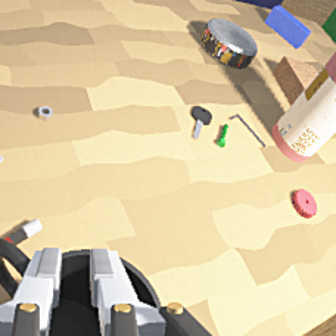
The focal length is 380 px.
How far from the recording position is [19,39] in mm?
399

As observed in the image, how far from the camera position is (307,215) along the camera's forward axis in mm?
416

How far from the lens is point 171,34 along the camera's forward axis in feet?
1.738

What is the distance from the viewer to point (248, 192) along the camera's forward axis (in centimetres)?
40.2

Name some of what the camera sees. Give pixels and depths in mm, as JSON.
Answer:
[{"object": "nut", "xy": [44, 111], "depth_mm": 346}, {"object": "hex key", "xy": [248, 129], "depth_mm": 467}, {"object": "mug", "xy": [72, 323], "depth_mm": 243}, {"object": "gear", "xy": [304, 204], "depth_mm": 420}]

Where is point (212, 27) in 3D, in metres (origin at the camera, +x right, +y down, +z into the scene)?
(0.073, -0.201, 0.521)

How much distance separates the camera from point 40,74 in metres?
0.376

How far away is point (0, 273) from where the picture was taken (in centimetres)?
21.3

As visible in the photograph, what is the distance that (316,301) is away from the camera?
0.360 metres

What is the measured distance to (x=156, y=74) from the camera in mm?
455

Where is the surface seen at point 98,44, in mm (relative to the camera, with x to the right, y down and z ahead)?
(-81, -154, 446)
